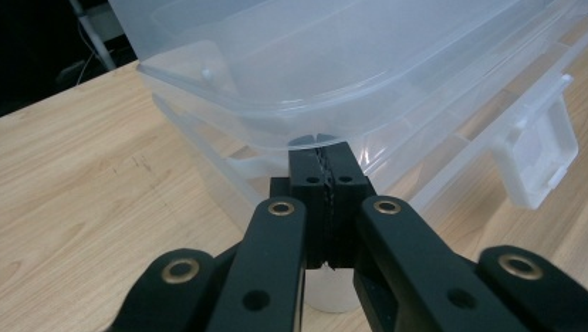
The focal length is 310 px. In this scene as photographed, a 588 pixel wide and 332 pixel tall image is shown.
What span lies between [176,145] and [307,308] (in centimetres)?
21.0

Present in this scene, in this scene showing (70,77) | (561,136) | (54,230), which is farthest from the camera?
(70,77)

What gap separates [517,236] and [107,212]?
1.087 ft

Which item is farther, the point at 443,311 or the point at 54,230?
the point at 54,230

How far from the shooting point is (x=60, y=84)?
5.424 feet

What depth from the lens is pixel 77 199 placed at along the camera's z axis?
0.923 feet

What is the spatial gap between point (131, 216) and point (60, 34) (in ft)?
6.101

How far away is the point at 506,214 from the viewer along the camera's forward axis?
9.31 inches

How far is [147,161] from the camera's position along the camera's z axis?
308 millimetres

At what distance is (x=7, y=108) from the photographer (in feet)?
4.910

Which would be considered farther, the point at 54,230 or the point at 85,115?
the point at 85,115

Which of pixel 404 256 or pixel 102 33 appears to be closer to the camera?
pixel 404 256

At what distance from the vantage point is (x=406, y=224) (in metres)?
0.072

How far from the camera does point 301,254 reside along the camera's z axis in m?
0.064

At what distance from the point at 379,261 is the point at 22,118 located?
0.476 meters

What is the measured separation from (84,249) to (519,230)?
337mm

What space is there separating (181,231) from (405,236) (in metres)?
0.219

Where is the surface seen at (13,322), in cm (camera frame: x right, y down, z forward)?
(-19.3, 10.8, 21.1)

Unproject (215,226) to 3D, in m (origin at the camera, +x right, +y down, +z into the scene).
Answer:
(-0.064, 0.049, 0.250)

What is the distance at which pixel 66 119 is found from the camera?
0.366 metres

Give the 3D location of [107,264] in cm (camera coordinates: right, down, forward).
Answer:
(-14.3, 7.6, 23.4)

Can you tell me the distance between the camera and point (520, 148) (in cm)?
17.5

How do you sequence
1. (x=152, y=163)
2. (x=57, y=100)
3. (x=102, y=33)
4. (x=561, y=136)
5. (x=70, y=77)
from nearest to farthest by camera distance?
(x=561, y=136)
(x=152, y=163)
(x=57, y=100)
(x=102, y=33)
(x=70, y=77)
